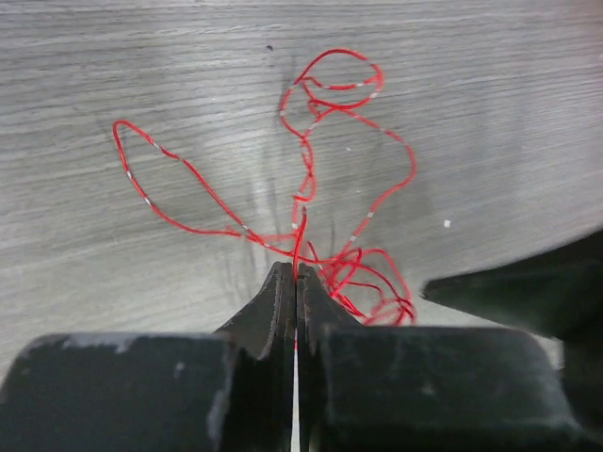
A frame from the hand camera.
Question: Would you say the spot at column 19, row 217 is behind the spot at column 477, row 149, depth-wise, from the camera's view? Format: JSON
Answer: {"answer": false}

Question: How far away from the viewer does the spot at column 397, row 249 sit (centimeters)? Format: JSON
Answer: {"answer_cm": 24.1}

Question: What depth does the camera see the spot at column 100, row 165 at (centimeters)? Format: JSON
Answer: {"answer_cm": 16.2}

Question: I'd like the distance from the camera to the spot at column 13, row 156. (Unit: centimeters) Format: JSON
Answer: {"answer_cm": 14.9}

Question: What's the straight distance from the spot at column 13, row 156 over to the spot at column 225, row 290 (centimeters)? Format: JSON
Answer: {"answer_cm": 11.2}

